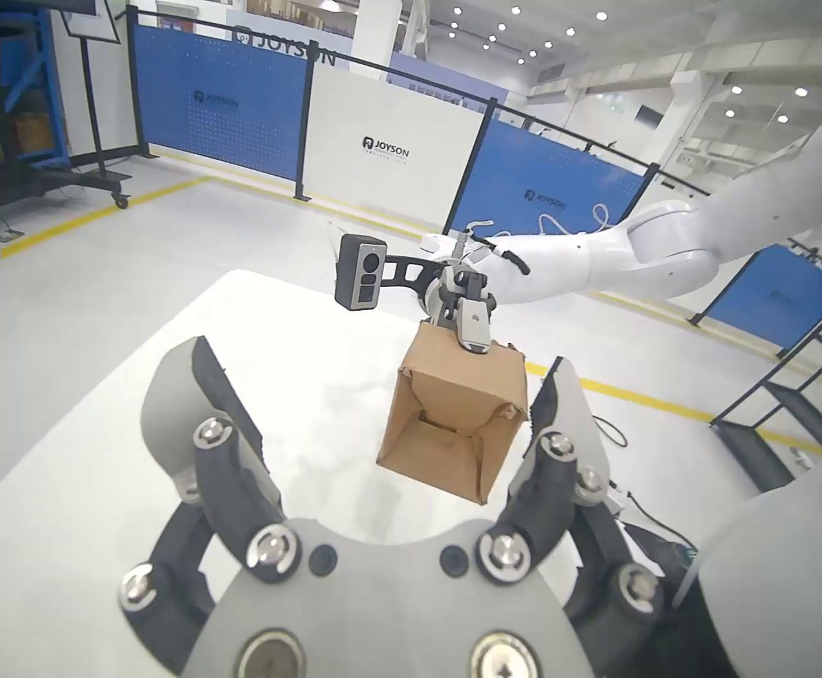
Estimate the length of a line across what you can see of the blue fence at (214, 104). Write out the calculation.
Actual size: about 91.5 cm
Edges: (202, 155), (229, 41)
Size in pixels = sqrt((229 - 202)^2 + (155 - 41)^2) = 117 px
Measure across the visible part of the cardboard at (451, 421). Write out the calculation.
Actual size: about 9.4 cm
Edges: (428, 484), (477, 354)
Size in pixels = sqrt((477 - 428)^2 + (484 - 354)^2) = 139 px
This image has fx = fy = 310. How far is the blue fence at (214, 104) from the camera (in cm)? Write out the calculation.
Distance = focal length * actual size / size in pixels = 310 * 91.5 / 117 = 242.4 cm
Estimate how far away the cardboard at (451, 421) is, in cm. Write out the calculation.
Distance = focal length * actual size / size in pixels = 310 * 9.4 / 139 = 21.0 cm
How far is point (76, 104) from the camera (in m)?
1.920
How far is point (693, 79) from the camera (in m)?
3.386
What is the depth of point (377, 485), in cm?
35.5
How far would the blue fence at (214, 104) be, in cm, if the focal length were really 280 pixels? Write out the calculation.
Distance = focal length * actual size / size in pixels = 280 * 91.5 / 117 = 219.0 cm
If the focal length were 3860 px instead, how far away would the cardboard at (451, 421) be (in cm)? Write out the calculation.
Distance = focal length * actual size / size in pixels = 3860 * 9.4 / 139 = 261.0 cm
